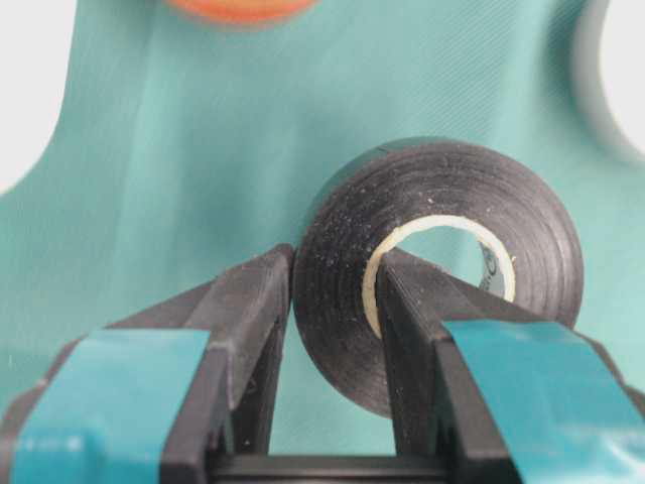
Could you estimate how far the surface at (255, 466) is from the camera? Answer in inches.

Somewhere near 2.8 inches.

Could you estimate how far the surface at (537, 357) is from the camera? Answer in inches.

Somewhere near 3.1 inches.

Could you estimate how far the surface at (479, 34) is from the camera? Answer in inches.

Somewhere near 8.3 inches.

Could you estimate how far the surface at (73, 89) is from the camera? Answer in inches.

Somewhere near 7.7 inches.

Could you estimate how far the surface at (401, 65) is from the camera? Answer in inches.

Somewhere near 8.2 inches.

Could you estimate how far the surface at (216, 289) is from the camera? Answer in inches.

Somewhere near 4.6 inches.

